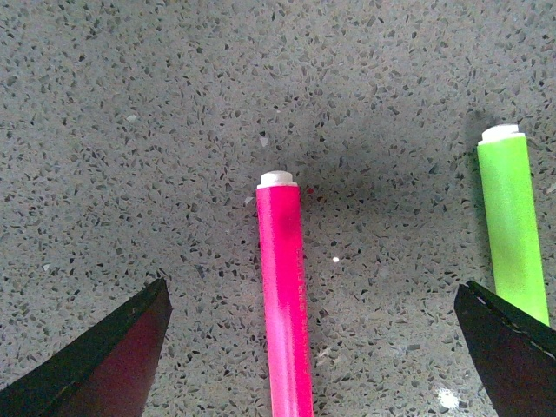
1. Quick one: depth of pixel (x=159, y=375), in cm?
~13.3 cm
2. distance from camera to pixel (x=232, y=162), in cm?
~13.3 cm
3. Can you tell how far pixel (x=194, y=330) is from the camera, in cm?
~13.3 cm
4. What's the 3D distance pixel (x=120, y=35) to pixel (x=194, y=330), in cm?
~12.0 cm
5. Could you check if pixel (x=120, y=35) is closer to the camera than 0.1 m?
No
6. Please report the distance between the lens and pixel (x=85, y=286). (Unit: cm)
~13.5 cm
